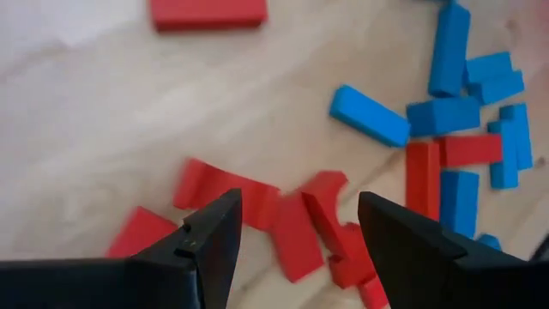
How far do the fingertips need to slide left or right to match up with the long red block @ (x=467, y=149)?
18.1 cm to the right
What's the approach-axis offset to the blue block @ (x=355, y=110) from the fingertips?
12.8 cm
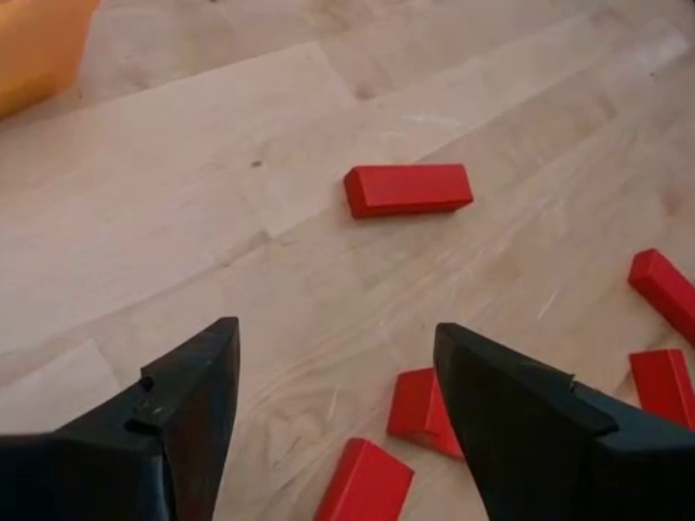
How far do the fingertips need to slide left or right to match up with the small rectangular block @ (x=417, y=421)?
4.4 cm to the right
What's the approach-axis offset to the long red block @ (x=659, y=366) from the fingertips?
16.4 cm
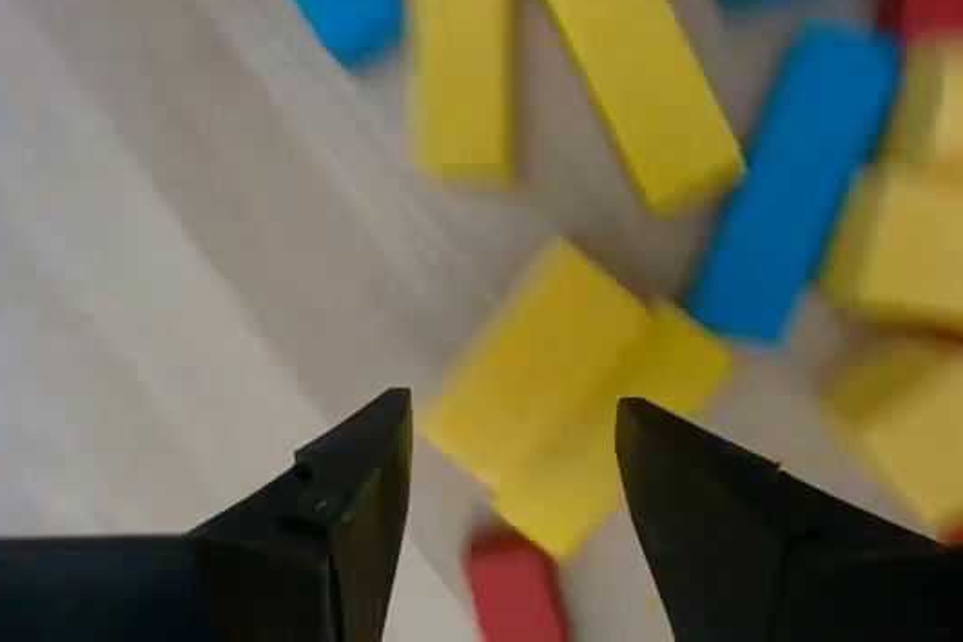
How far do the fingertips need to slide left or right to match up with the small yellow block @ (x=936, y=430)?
9.3 cm to the right
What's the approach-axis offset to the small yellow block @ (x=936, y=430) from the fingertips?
1.8 cm
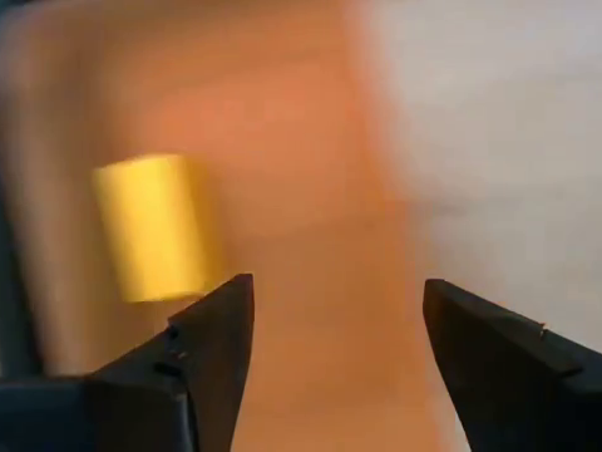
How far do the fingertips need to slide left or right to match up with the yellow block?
7.0 cm to the left
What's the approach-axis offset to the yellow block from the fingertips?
5.9 cm
